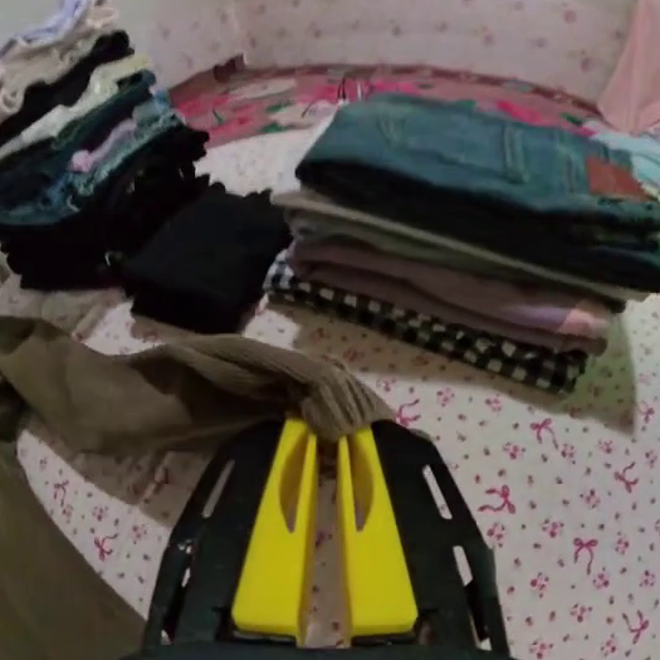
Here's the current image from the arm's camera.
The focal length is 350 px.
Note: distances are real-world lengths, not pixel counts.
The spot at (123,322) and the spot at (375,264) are 0.346 metres apart.
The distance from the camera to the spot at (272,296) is 0.425 metres.
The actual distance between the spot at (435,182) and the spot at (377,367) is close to 0.177 metres.
